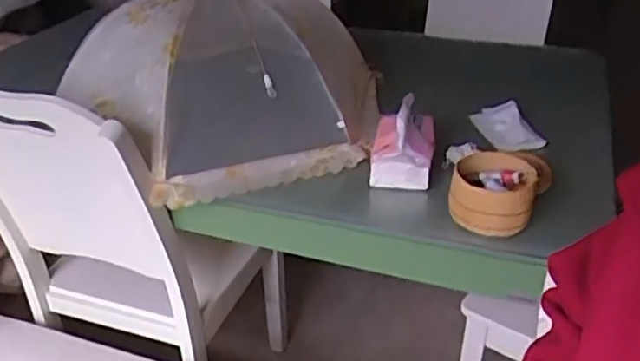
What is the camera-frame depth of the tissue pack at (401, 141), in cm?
99.3
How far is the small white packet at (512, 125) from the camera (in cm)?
111.5
